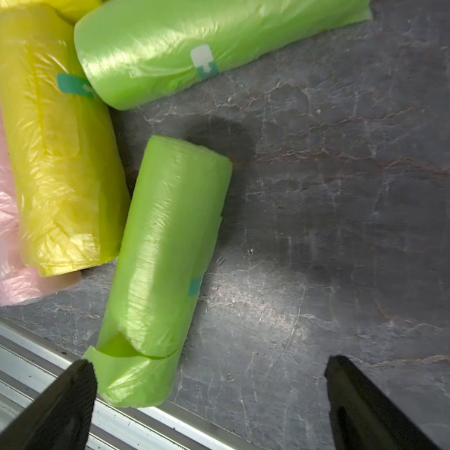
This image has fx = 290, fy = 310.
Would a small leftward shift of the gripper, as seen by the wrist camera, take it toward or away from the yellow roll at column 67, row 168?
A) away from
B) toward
B)
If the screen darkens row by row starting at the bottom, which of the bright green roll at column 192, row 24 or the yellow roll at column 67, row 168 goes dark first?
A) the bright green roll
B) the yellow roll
B)
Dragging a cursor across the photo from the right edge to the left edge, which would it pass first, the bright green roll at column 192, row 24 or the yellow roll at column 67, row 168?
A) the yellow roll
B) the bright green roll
B)
